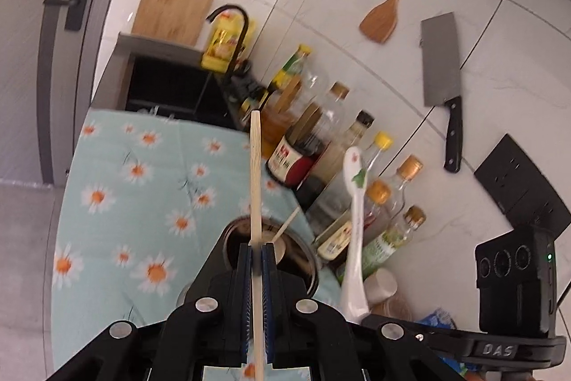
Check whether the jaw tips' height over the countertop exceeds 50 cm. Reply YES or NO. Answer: NO
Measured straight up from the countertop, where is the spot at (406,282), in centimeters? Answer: 9.4 cm
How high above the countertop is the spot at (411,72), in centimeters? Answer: 36.4 cm
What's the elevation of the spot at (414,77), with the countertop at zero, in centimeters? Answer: 35.8 cm
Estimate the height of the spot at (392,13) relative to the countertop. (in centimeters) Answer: 45.3 cm
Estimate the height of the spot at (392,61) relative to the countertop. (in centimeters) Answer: 35.8 cm
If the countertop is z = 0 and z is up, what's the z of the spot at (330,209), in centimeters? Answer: 6.4 cm
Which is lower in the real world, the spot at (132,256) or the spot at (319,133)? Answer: The spot at (132,256)
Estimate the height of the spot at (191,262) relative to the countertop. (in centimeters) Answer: 0.0 cm
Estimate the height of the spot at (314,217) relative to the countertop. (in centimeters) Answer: 2.3 cm
